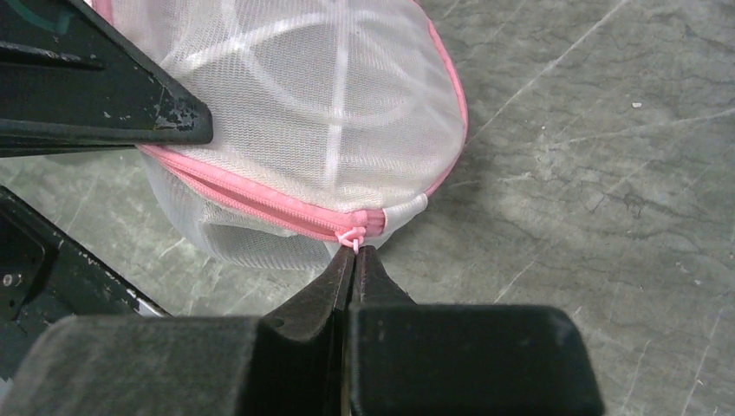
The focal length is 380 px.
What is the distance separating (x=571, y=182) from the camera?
206 mm

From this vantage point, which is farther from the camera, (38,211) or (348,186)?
(38,211)

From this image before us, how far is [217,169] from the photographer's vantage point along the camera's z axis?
128 millimetres

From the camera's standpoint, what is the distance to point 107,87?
114 mm

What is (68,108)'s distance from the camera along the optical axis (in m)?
0.108

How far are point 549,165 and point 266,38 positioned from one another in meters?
0.162

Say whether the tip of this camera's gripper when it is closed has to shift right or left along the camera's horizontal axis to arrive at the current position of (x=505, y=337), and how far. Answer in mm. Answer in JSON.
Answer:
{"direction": "right", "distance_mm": 17}

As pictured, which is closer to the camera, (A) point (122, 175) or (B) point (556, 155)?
(B) point (556, 155)

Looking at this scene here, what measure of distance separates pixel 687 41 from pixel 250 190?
0.778 ft

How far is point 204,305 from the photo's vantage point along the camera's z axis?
0.876 feet

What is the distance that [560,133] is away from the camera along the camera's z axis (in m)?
0.212

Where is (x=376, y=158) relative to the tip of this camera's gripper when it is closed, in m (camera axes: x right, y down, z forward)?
(0.007, -0.038, 0.000)

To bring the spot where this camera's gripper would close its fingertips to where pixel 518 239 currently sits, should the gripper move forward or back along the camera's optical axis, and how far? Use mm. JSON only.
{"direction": "forward", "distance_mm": 61}

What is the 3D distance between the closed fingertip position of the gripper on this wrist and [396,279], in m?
0.085

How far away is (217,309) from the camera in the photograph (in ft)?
0.863

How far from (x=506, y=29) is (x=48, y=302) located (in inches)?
16.16

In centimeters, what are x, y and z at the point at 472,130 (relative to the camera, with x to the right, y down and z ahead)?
(6.0, -4.6, 22.7)

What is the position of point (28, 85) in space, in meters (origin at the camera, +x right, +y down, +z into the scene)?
(-0.097, -0.034, 0.104)

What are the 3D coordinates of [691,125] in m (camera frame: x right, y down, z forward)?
(0.165, -0.042, 0.193)

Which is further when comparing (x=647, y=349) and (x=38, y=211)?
(x=38, y=211)

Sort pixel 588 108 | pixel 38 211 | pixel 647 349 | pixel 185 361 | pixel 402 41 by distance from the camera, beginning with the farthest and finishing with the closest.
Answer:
pixel 38 211, pixel 588 108, pixel 647 349, pixel 402 41, pixel 185 361

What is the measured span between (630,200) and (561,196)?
3.4cm

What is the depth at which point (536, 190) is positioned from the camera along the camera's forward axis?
0.693 ft

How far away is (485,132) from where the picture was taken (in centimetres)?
22.5

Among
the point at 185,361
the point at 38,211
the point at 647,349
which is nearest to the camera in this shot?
the point at 185,361

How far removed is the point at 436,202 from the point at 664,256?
11.9cm

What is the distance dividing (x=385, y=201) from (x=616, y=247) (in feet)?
0.433
